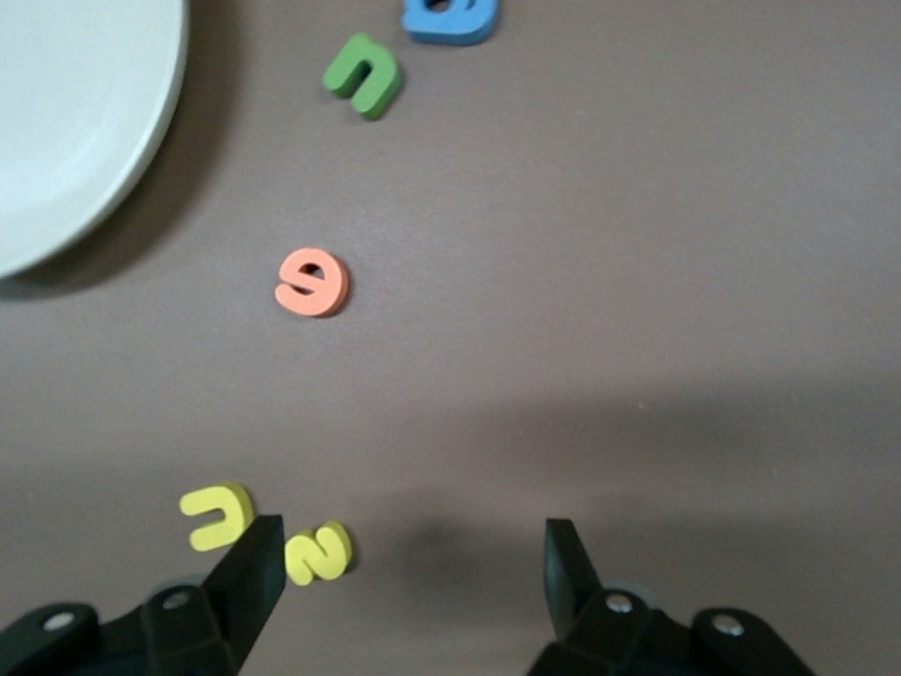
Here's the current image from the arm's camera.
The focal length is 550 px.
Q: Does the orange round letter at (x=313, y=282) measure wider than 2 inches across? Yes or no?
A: no
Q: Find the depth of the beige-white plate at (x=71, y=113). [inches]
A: 8.7 inches
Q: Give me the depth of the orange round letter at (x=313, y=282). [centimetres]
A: 20.6 centimetres
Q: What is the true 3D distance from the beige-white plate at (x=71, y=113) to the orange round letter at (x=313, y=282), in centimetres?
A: 12.6 centimetres
